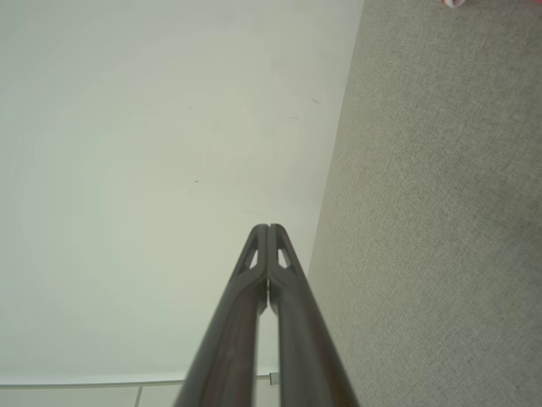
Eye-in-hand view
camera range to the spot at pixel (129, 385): 956mm
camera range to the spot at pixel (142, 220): 659mm
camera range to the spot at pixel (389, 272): 230mm
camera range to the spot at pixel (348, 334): 319mm
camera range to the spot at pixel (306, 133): 558mm
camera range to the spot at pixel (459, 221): 155mm
